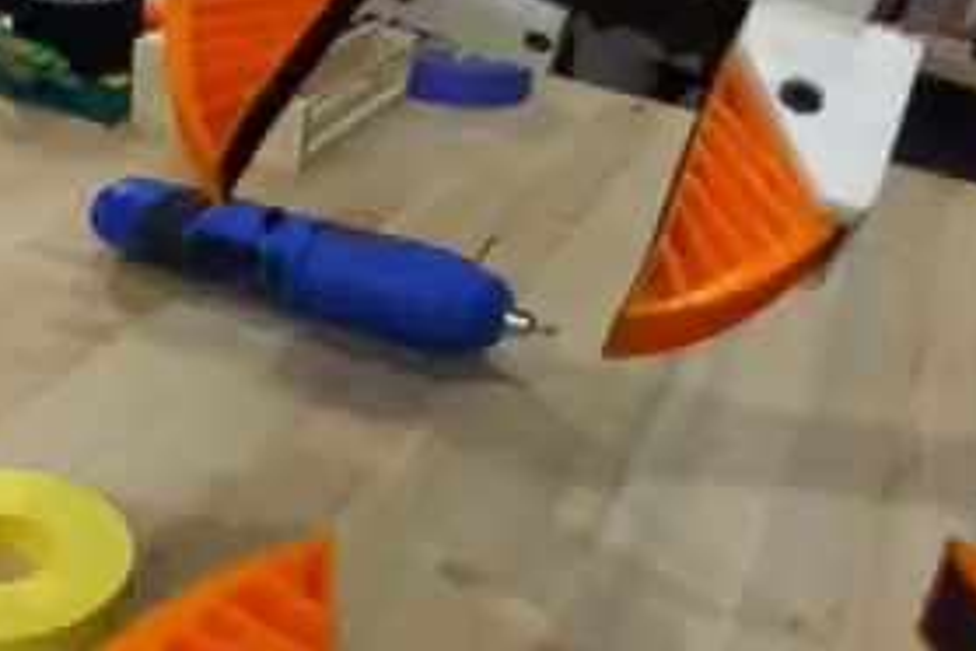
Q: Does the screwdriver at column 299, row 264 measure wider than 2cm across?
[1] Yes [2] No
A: 1
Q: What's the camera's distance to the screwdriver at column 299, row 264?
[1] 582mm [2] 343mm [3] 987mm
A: 1
